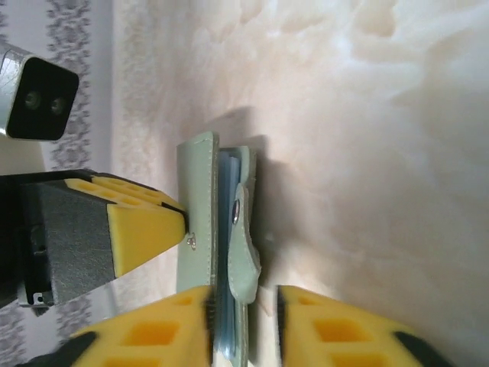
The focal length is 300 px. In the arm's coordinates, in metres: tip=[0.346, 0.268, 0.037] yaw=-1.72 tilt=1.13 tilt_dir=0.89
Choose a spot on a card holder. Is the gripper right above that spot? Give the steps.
Card holder: pixel (197, 156)
Where the gripper would land: (309, 287)
Offset right in the picture ≈ -0.058 m
Offset up in the picture ≈ 0.052 m
Picture right, in the arm's axes = (cos(yaw), sin(yaw)) = (cos(-1.72), sin(-1.72)) = (-0.149, -0.989)
Picture up, in the arm's axes = (-sin(yaw), cos(yaw)) = (0.989, -0.149)
Move = offset right × picture right + offset up × picture up = -0.058 × (-0.149, -0.989) + 0.052 × (0.989, -0.149) = (0.060, 0.050) m
New position = tip + move = (0.346, 0.268) + (0.060, 0.050) = (0.406, 0.318) m
Length of the move = √(0.060² + 0.050²) = 0.078 m
Lined up (within 0.02 m)? 0.078 ≥ 0.02, so no
